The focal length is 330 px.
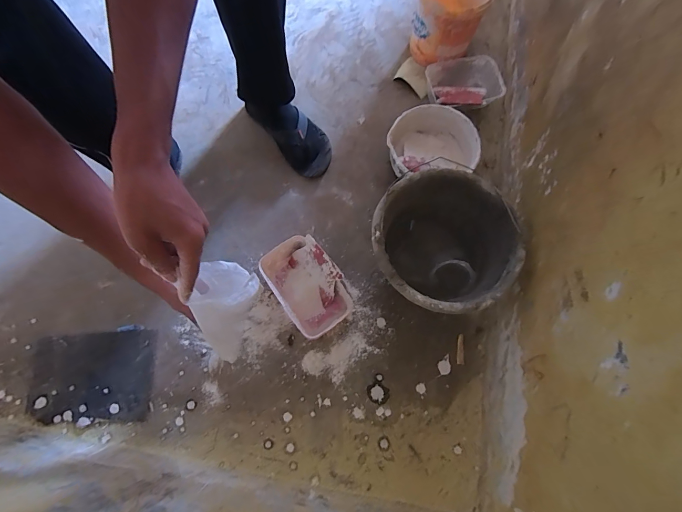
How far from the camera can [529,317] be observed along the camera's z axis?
1.777 feet

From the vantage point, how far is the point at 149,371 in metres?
0.645

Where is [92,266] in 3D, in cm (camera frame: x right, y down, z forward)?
(-52.6, 2.3, 70.2)

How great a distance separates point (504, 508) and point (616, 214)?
466 mm

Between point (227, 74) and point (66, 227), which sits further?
point (227, 74)

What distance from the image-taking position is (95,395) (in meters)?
0.629

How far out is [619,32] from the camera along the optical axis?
44.2 cm

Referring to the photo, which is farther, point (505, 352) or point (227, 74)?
point (227, 74)

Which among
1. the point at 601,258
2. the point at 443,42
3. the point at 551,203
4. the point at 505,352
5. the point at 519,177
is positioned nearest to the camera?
the point at 601,258

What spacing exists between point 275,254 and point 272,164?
24.2cm

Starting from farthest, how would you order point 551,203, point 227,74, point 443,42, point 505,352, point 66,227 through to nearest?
point 227,74, point 443,42, point 505,352, point 551,203, point 66,227

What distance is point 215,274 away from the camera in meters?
0.461

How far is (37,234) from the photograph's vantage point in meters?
0.737

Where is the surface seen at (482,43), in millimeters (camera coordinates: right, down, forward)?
(375, -564, 882)

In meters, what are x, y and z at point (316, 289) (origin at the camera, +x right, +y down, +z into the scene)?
(-0.050, 0.067, 0.669)

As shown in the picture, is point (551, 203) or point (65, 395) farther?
point (65, 395)

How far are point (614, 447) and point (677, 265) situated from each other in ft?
0.641

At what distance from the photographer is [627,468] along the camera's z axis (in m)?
0.327

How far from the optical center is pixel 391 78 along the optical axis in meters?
0.844

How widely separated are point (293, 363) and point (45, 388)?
477 mm

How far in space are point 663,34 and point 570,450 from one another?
0.492 m

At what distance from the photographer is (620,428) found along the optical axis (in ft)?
1.116

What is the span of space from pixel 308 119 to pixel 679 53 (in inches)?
24.50
